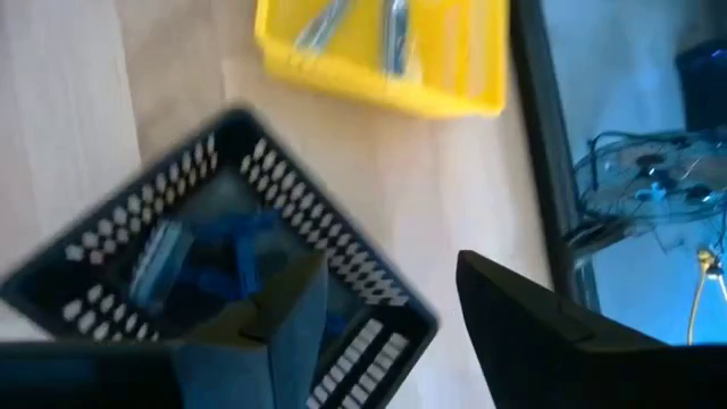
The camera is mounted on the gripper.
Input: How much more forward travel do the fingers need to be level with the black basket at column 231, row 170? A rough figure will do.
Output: 4in
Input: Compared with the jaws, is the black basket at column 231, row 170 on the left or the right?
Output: left
